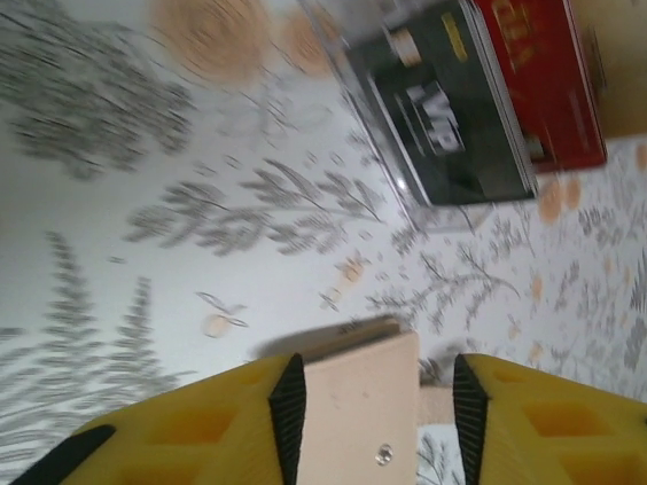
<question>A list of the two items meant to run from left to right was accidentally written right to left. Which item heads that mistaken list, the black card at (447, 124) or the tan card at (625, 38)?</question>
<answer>The tan card.</answer>
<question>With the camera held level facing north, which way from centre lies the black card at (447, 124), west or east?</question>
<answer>East.</answer>
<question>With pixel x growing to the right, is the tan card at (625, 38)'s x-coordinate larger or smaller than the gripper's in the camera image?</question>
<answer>Larger.</answer>
